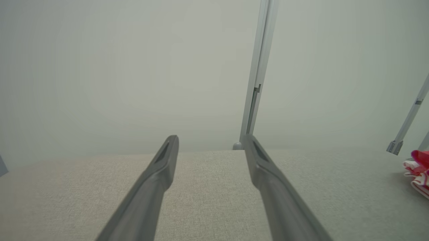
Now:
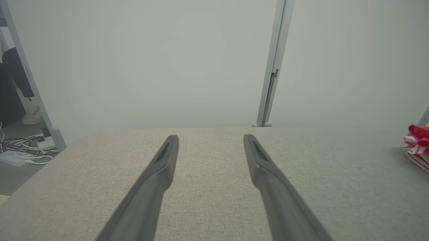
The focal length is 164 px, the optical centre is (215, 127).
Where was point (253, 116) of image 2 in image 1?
[235, 135]
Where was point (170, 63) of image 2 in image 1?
[138, 76]
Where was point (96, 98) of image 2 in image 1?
[46, 117]
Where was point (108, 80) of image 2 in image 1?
[60, 95]
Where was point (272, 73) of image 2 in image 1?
[255, 88]
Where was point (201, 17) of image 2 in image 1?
[175, 25]
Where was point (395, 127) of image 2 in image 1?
[376, 141]
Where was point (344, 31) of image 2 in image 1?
[326, 46]
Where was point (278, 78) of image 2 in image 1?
[260, 94]
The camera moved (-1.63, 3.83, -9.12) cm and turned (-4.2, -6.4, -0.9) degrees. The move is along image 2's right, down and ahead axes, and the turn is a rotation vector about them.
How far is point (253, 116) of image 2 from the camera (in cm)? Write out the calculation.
Match in image 1: (235, 135)
Lens distortion: small
Without the rotation = (235, 135) rotated by (4.2, 6.4, 0.9) degrees = (254, 123)
Disparity in y = 123 - 116 = 7 px, too small to triangulate
Depth by eye ≈ 82.4 cm
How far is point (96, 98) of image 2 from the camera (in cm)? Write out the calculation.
Match in image 1: (46, 117)
Lens distortion: too large to triangulate
Depth by eye ≈ 70.7 cm
